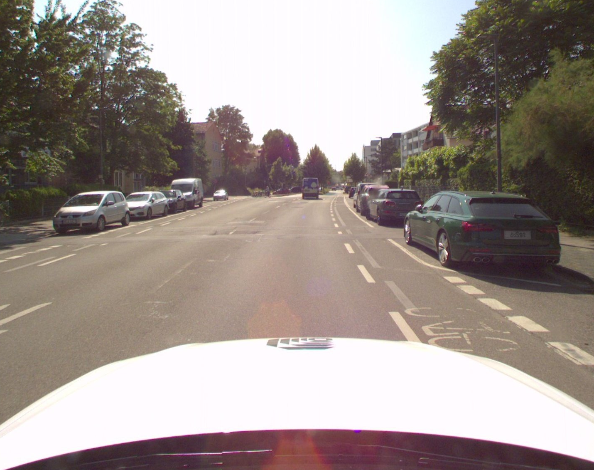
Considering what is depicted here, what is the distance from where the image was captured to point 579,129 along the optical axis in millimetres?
10139

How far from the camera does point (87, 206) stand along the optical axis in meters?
14.8

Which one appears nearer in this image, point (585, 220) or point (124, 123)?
point (585, 220)

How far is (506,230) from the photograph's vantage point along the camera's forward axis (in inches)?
271

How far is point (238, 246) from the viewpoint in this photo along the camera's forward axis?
10.2m

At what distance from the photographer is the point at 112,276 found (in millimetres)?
7095

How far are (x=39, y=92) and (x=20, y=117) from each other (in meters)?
2.04

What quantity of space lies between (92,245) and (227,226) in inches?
205

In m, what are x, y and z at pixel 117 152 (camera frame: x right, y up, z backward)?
(-15.61, 7.09, -34.16)

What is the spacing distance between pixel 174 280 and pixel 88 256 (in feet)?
12.4

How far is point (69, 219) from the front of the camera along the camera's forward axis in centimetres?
1473

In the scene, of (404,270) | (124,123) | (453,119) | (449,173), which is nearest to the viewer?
(404,270)

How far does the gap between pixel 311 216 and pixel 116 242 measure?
32.1 feet

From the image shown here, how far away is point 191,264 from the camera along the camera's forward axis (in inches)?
313

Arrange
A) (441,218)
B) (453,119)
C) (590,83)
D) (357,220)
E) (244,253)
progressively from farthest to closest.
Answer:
(453,119) > (357,220) > (590,83) > (244,253) > (441,218)

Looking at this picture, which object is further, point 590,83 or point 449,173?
point 449,173

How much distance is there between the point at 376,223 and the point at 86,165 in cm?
2128

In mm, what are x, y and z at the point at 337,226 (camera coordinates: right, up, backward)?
(1462, 375, -15095)

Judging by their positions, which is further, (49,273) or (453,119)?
(453,119)

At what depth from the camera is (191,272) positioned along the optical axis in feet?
23.7

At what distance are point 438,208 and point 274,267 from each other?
12.0 feet

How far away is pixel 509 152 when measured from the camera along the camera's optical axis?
1342cm

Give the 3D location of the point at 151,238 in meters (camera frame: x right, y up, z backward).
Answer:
(-4.40, -0.07, -12.19)
